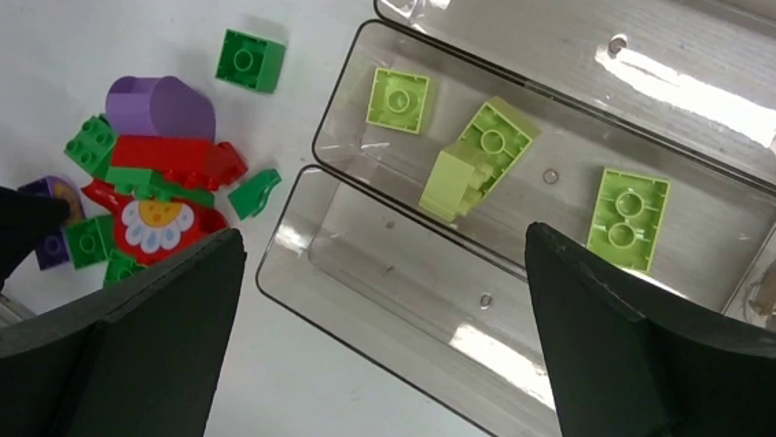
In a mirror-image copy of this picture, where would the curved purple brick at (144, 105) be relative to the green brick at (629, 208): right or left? Right
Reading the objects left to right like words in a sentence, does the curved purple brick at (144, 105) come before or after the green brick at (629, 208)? Before
